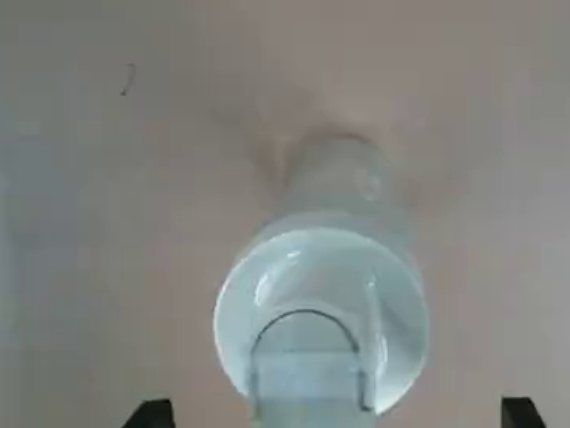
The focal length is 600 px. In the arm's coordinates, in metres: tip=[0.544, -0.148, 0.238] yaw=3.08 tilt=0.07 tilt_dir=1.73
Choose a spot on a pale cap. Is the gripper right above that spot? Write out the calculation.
Pale cap: at (320, 336)
Going straight down, the gripper lands at: (343, 406)
Gap right in the image ≈ -0.004 m
Gap up in the image ≈ 0.027 m
Image right, in the arm's axes = (cos(yaw), sin(yaw)) = (cos(3.08), sin(3.08)) = (-0.998, 0.062)
Image up, in the arm's axes = (-sin(yaw), cos(yaw)) = (-0.062, -0.998)
Move = gap right * image right + gap up * image up = -0.004 * (-0.998, 0.062) + 0.027 * (-0.062, -0.998) = (0.002, -0.027) m
New position = tip + move = (0.544, -0.148) + (0.002, -0.027) = (0.546, -0.175) m
Length of the move = sqrt(0.002^2 + (-0.027)^2) = 0.027 m
Lined up (within 0.02 m)? 0.027 >= 0.02, so no
